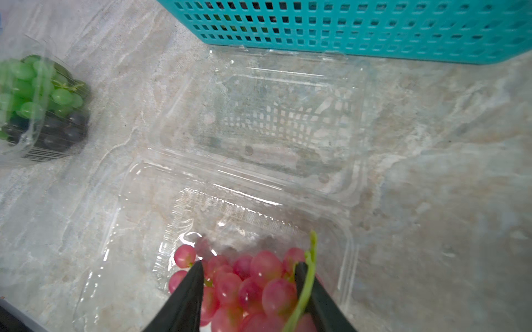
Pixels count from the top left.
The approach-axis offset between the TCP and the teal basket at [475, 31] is 9.3 centimetres.
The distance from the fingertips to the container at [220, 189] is 11.7 centimetres.
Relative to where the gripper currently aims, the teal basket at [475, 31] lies 15.1 centimetres to the right and 10.8 centimetres up.
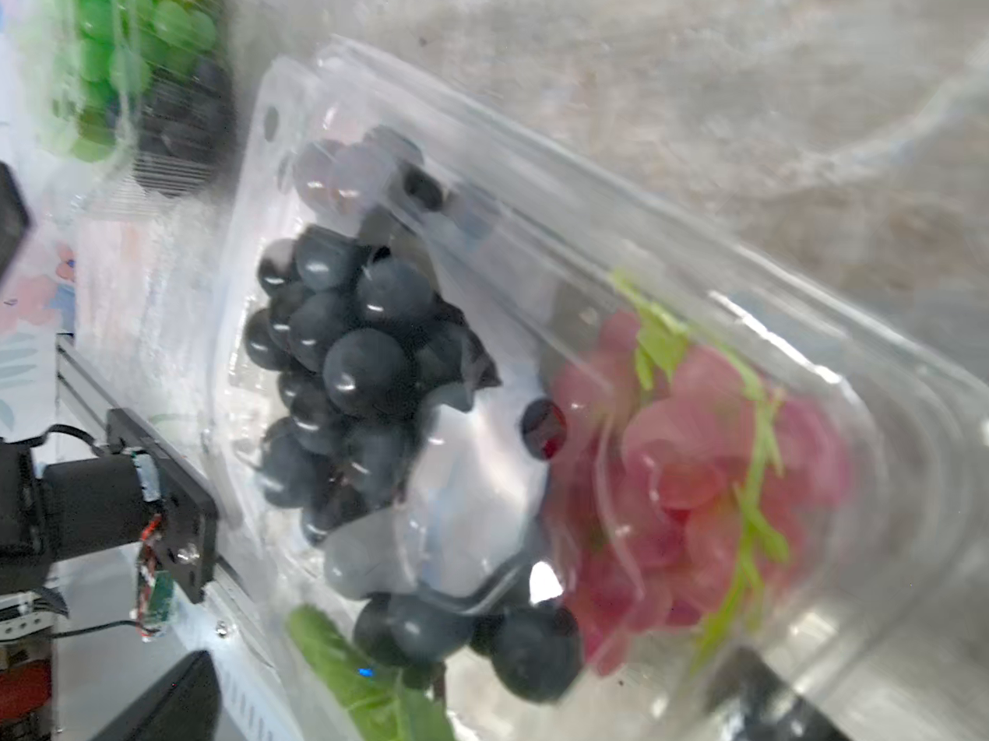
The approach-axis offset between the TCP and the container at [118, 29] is 28.0 centimetres.
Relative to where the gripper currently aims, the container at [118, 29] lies 21.1 centimetres to the left and 12.1 centimetres up.
